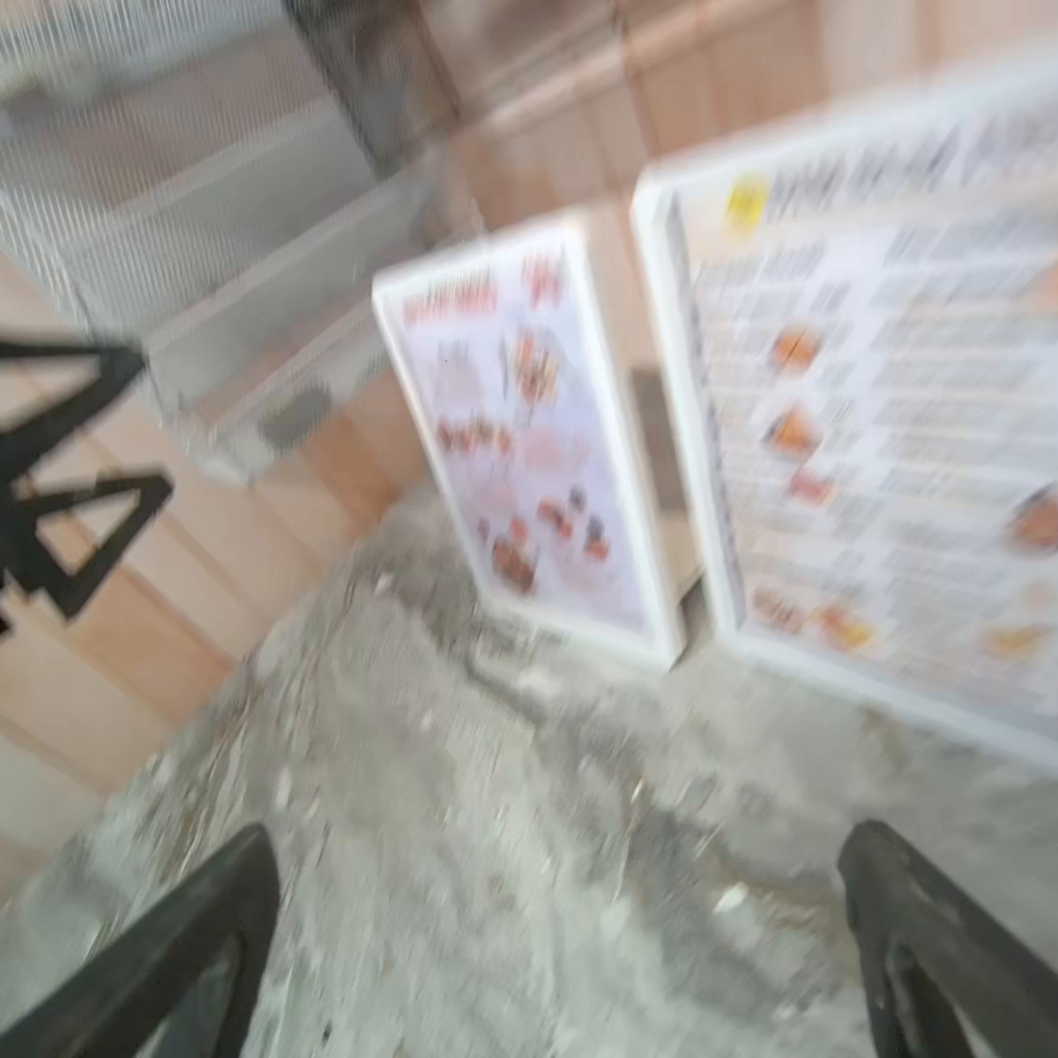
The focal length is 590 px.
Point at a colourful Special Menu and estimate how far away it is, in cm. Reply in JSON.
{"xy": [953, 280], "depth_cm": 16.9}
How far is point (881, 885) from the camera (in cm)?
8.6
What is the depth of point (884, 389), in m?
0.199
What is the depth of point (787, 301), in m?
0.208
